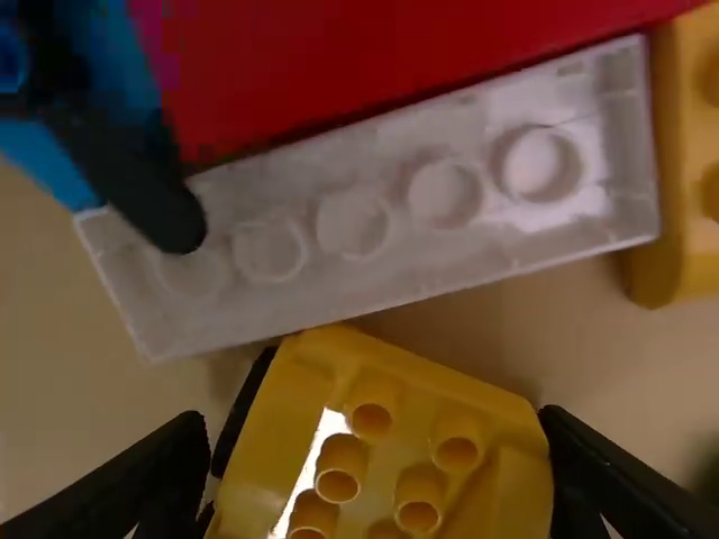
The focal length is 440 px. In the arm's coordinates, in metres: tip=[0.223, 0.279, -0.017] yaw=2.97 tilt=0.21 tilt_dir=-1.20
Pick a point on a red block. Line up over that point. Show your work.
Red block: at (393, 57)
Spot straight below the gripper: (371, 432)
Offset right in the image ~ 0.006 m
Offset up in the image ~ 0.069 m
Image right, in the arm's axes = (cos(yaw), sin(yaw)) = (cos(2.97), sin(2.97)) = (-0.985, 0.171)
Image up, in the arm's axes = (-sin(yaw), cos(yaw)) = (-0.171, -0.985)
Move = offset right * image right + offset up * image up = 0.006 * (-0.985, 0.171) + 0.069 * (-0.171, -0.985) = (-0.018, -0.067) m
Goal = tip + move = (0.223, 0.279) + (-0.018, -0.067) = (0.205, 0.212) m
Length of the move = sqrt((-0.018)**2 + (-0.067)**2) = 0.069 m
Lined up already (within 0.02 m)? 0.069 >= 0.02, so no
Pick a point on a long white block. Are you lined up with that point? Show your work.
Long white block: at (404, 197)
Spot straight below the gripper: (371, 432)
Offset right in the image ~ 0.006 m
Offset up in the image ~ 0.051 m
Image right, in the arm's axes = (cos(yaw), sin(yaw)) = (cos(2.97), sin(2.97)) = (-0.985, 0.171)
Image up, in the arm's axes = (-sin(yaw), cos(yaw)) = (-0.171, -0.985)
Move = offset right * image right + offset up * image up = 0.006 * (-0.985, 0.171) + 0.051 * (-0.171, -0.985) = (-0.015, -0.049) m
Goal = tip + move = (0.223, 0.279) + (-0.015, -0.049) = (0.208, 0.230) m
Length of the move = sqrt((-0.015)**2 + (-0.049)**2) = 0.051 m
Lined up (within 0.02 m)? 0.051 >= 0.02, so no
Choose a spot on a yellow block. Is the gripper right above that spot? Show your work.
Yellow block: at (371, 387)
Spot straight below the gripper: (371, 432)
Offset right in the image ~ 0.001 m
Offset up in the image ~ 0.018 m
Image right, in the arm's axes = (cos(yaw), sin(yaw)) = (cos(2.97), sin(2.97)) = (-0.985, 0.171)
Image up, in the arm's axes = (-sin(yaw), cos(yaw)) = (-0.171, -0.985)
Move = offset right * image right + offset up * image up = 0.001 * (-0.985, 0.171) + 0.018 * (-0.171, -0.985) = (-0.004, -0.018) m
Goal = tip + move = (0.223, 0.279) + (-0.004, -0.018) = (0.219, 0.261) m
Length of the move = sqrt((-0.004)**2 + (-0.018)**2) = 0.018 m
Lined up (within 0.02 m)? 0.018 < 0.02, so yes
